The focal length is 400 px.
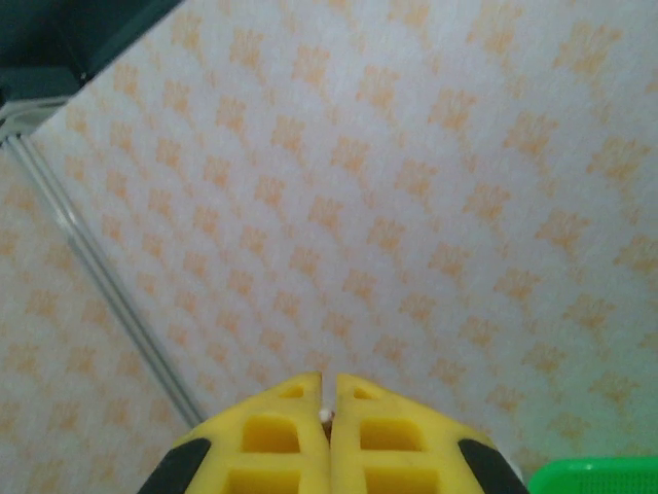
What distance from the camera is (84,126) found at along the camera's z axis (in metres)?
0.691

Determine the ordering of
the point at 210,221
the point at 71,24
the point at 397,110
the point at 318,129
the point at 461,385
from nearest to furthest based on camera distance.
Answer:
1. the point at 397,110
2. the point at 318,129
3. the point at 461,385
4. the point at 210,221
5. the point at 71,24

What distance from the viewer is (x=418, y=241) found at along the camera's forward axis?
0.562 metres

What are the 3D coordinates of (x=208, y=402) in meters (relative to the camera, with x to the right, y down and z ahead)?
(-0.275, 0.350, 0.880)

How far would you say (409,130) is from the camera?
50.8 cm

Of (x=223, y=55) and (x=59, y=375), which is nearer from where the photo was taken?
(x=223, y=55)

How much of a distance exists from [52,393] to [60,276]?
20.8cm

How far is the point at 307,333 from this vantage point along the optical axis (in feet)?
2.300

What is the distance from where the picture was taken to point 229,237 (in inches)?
26.65

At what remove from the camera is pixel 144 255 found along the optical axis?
767 millimetres

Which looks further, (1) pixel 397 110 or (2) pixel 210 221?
(2) pixel 210 221

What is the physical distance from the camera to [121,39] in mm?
3320

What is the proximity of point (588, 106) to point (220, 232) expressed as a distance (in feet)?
1.786

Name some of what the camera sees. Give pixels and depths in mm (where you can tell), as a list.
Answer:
- green basket (596, 479)
- patterned wall (411, 185): 534 mm

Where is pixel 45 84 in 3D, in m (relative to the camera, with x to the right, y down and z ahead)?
(-2.492, -1.375, 3.451)

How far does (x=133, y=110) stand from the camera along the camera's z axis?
2.109 feet

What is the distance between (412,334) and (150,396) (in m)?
0.569

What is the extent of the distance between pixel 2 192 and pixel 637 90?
94.8 centimetres
